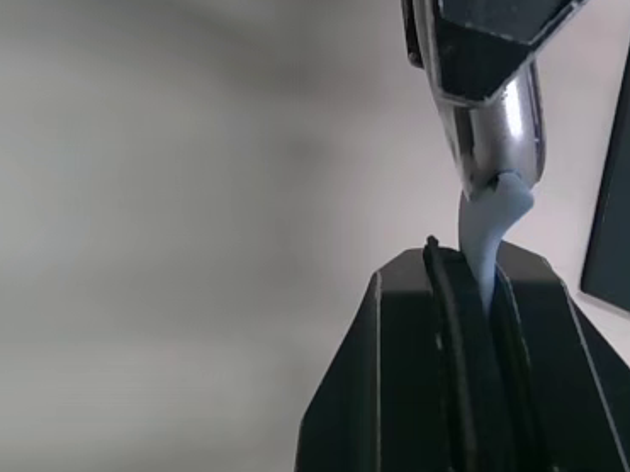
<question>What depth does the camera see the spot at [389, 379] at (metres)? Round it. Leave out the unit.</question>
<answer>0.06</answer>
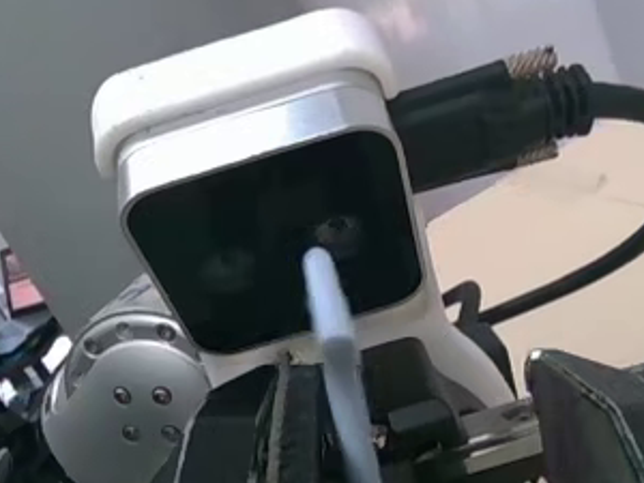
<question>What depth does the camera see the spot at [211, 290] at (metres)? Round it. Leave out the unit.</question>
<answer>0.13</answer>
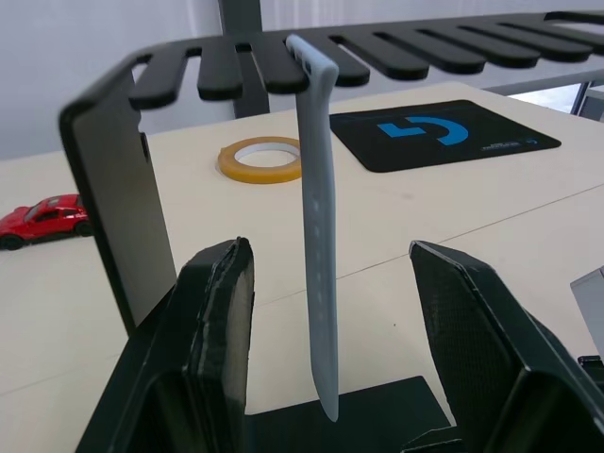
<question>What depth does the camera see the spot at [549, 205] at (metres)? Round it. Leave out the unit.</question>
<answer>0.33</answer>
